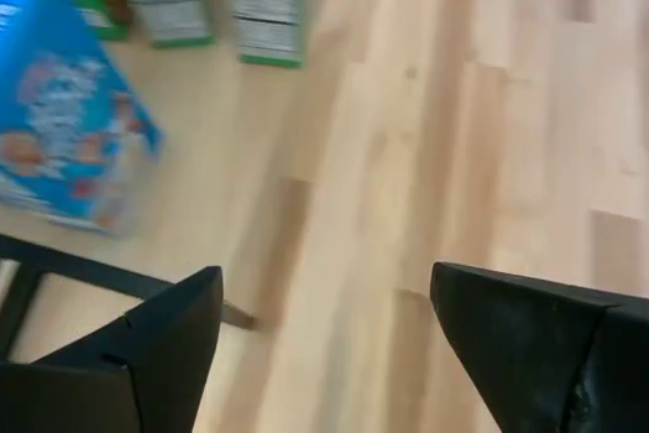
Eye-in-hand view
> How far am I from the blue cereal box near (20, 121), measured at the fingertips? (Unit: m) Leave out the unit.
0.119
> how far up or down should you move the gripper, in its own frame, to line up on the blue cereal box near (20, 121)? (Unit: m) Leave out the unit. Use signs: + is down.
-0.038
